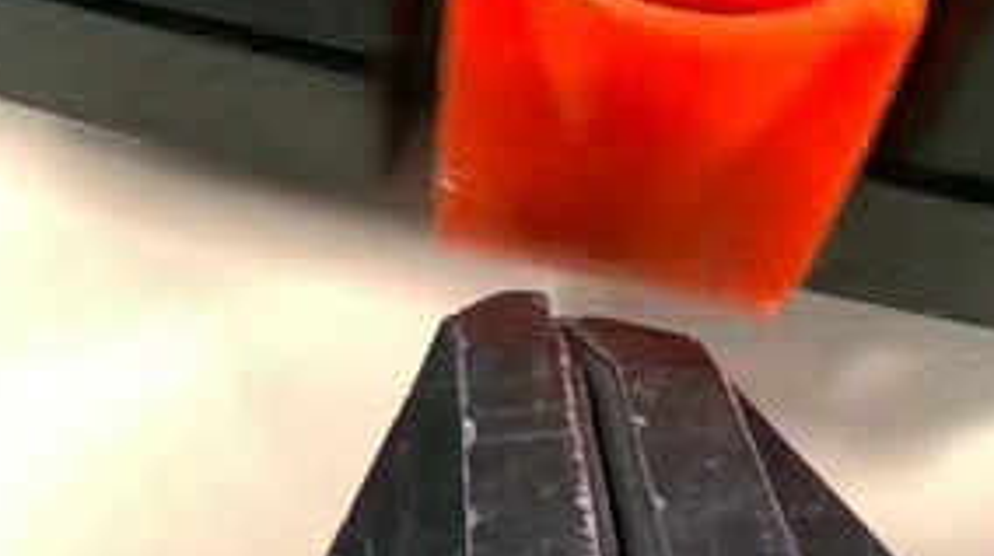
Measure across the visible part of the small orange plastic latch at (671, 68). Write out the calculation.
Real size ≈ 2.7 cm
Edges: (445, 26), (885, 109)
Apparent size = √((885 − 445)² + (109 − 26)²) = 448 px
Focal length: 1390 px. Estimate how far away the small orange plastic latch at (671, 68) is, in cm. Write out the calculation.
Distance = focal length × real size ÷ apparent size = 1390 × 2.7 ÷ 448 = 8.4 cm
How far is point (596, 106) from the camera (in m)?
0.084
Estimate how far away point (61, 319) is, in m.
0.127
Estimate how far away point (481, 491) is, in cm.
7.1
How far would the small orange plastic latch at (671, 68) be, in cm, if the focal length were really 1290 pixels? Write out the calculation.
Distance = focal length × real size ÷ apparent size = 1290 × 2.7 ÷ 448 = 7.8 cm
